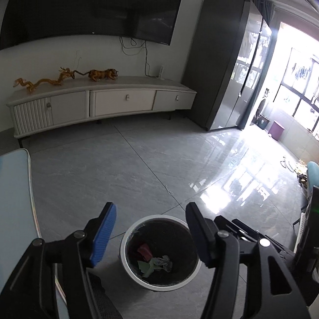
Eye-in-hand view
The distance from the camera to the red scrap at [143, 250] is 51.5 centimeters.
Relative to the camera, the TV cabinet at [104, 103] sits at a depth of 107.6 centimeters.
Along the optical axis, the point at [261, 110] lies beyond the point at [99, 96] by 159.2 centimeters.
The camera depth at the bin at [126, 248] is 37.1 centimeters.
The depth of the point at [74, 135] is 108.9 centimeters.
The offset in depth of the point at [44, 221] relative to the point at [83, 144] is -49.7 centimeters.
